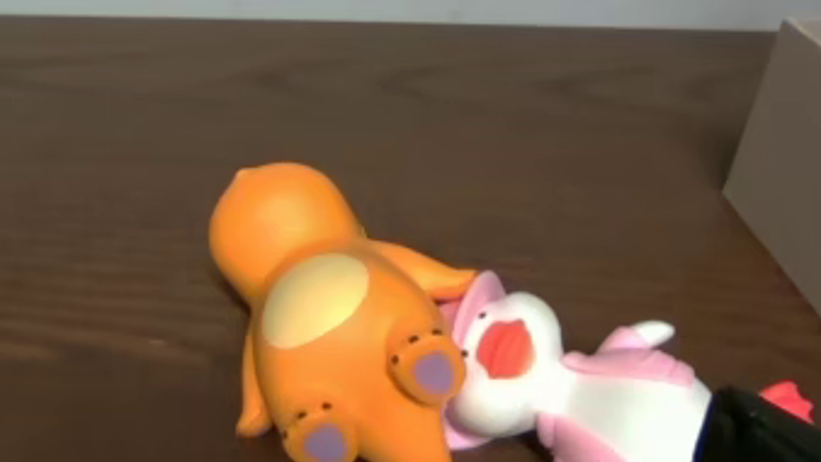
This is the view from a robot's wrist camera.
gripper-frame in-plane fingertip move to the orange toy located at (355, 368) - right by 14 millimetres, then down by 96 millimetres
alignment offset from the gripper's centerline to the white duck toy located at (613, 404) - right by 99 millimetres, then down by 115 millimetres
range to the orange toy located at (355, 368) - 244 millimetres
